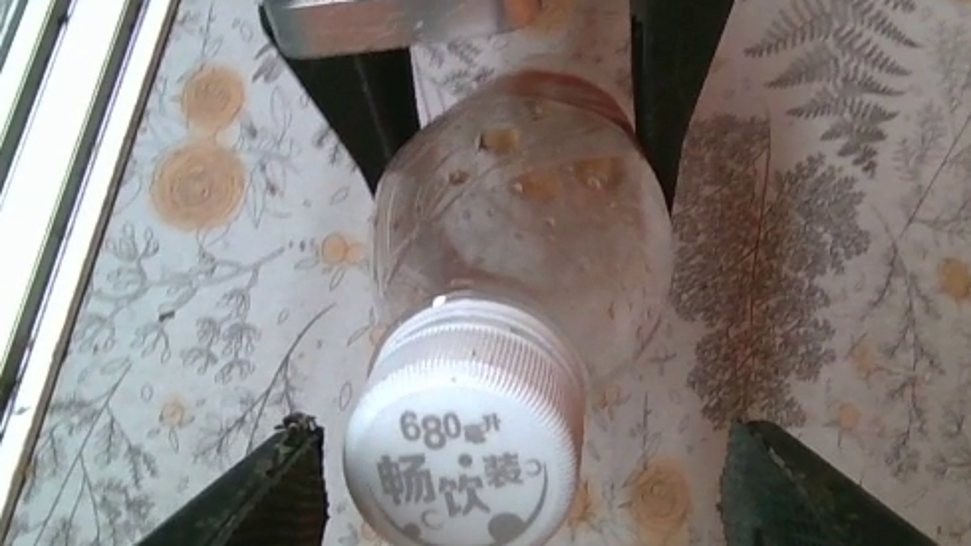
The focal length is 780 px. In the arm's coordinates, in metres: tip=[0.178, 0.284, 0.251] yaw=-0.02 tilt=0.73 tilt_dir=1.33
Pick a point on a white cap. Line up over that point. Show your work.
White cap: pixel (469, 461)
Where the gripper would land: (523, 458)
Error right in the picture ≈ -0.007 m
Error up in the picture ≈ 0.001 m
Picture right, in the arm's axes = (cos(yaw), sin(yaw)) = (cos(-0.02), sin(-0.02)) = (1.000, -0.020)
Picture up, in the arm's axes = (-sin(yaw), cos(yaw)) = (0.020, 1.000)
Move = error right × picture right + error up × picture up = -0.007 × (1.000, -0.020) + 0.001 × (0.020, 1.000) = (-0.007, 0.001) m
Goal = tip + move = (0.178, 0.284) + (-0.007, 0.001) = (0.171, 0.285) m
Length of the move = √((-0.007)² + 0.001²) = 0.007 m
Lined up before the move (within 0.02 m)? 0.007 < 0.02, so yes
